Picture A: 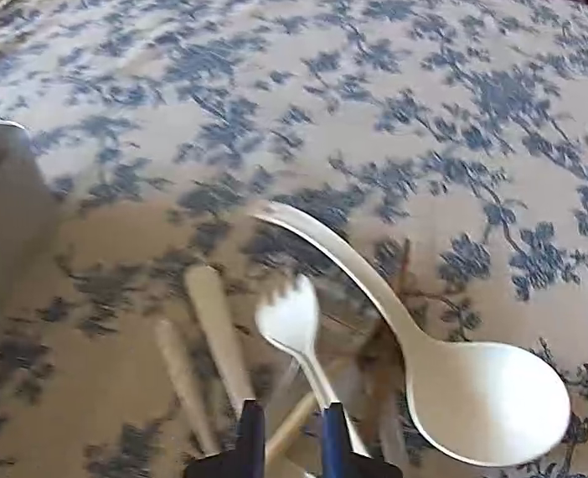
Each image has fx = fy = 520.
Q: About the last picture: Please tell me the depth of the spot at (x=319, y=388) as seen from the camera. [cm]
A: 17.6
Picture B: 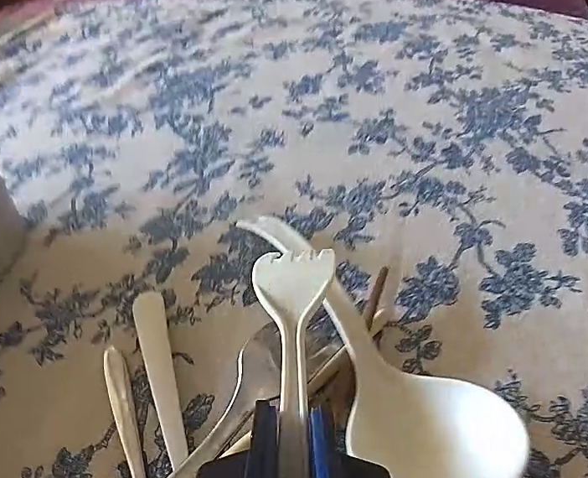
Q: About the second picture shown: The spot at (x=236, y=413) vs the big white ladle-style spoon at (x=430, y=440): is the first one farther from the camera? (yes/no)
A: yes
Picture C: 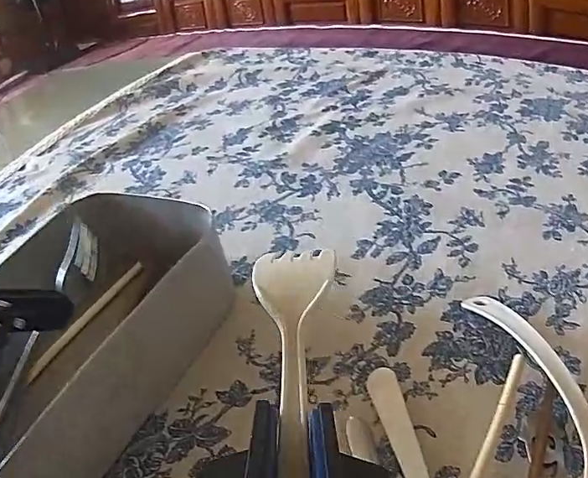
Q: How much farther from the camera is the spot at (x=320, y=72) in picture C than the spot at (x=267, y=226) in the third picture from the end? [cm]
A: 34.8
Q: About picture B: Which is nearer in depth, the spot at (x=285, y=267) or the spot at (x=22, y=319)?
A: spot at (x=285, y=267)
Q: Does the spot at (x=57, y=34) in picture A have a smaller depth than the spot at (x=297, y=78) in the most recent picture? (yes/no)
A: yes
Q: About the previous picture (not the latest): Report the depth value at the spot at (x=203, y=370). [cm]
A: 19.5
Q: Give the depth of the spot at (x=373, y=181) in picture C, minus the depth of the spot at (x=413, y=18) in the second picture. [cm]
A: -11.3
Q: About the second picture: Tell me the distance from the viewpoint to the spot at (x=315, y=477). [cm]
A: 9.1
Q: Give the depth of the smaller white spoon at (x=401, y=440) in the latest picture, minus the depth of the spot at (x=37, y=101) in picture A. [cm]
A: -17.3
